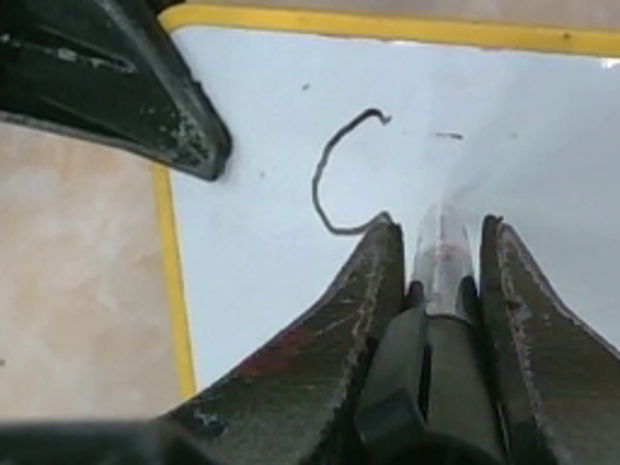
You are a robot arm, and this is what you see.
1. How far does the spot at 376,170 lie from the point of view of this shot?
It's about 25.0cm away.
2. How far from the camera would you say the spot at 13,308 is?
The camera is 46.0cm from the spot at 13,308.
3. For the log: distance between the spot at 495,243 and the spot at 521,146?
roughly 10.0cm
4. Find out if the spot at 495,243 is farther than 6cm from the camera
Yes
